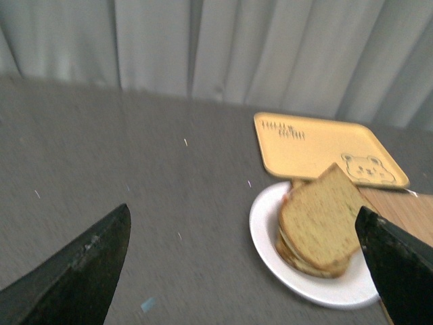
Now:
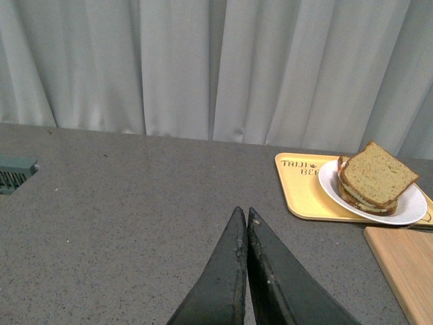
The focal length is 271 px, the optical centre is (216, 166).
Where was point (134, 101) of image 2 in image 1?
[107, 49]
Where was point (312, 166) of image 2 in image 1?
[289, 127]
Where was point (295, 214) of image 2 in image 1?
[270, 173]
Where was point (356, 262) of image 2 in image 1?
hidden
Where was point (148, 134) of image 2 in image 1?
[123, 86]
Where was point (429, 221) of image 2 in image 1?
[393, 182]
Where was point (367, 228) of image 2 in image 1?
hidden
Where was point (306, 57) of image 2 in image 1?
[292, 10]
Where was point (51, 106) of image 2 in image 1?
[12, 49]
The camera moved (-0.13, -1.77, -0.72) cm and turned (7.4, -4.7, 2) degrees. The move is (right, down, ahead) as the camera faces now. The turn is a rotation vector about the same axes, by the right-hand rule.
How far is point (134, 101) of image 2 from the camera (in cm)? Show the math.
Match in image 1: (107, 49)
Lens distortion: small
Corrected for the turn = (107, 49) rotated by (-7.4, 4.7, -2) degrees = (133, 94)
Shift in y = 94 - 101 = -7 px, too small to triangulate
Estimated depth ≈ 70.9 cm
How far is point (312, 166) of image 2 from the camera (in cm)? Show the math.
Match in image 1: (289, 127)
Lens distortion: small
Corrected for the turn = (289, 127) rotated by (-7.4, 4.7, -2) degrees = (312, 159)
Shift in y = 159 - 166 = -7 px, too small to triangulate
Estimated depth ≈ 66.5 cm
